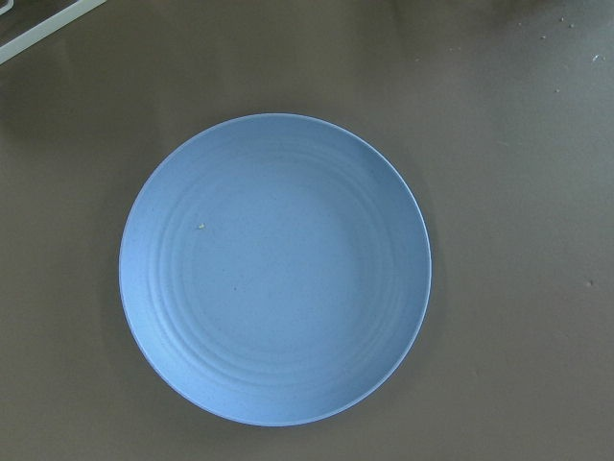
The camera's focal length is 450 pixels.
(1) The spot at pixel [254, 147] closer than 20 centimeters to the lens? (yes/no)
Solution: no
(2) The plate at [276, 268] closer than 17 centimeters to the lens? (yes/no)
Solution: no
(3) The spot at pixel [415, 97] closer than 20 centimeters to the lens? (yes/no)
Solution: no
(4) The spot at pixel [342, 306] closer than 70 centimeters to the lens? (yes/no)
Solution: yes
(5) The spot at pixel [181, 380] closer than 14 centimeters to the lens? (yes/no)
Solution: no
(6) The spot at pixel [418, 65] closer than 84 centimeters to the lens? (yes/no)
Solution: yes
